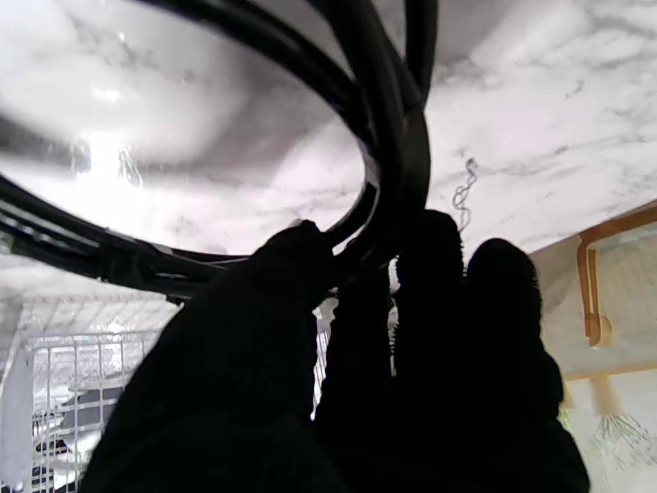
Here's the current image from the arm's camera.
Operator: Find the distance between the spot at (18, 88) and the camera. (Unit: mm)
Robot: Depth: 96 mm.
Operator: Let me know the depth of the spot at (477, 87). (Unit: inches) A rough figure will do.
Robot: The depth is 5 in.
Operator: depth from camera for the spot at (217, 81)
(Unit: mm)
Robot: Close to 106 mm.
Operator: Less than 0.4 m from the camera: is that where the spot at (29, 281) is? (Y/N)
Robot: Y.
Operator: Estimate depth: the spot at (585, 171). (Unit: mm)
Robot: Maybe 216 mm.
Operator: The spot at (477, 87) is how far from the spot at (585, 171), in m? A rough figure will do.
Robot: Roughly 0.14 m in a straight line.
